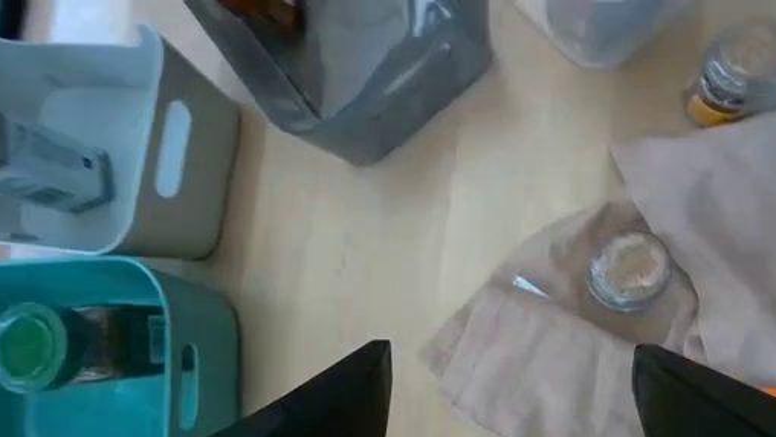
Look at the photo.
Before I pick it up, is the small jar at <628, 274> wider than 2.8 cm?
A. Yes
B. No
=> A. Yes
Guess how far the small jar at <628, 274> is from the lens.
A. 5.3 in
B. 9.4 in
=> B. 9.4 in
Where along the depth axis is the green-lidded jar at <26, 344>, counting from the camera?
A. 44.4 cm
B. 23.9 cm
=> B. 23.9 cm
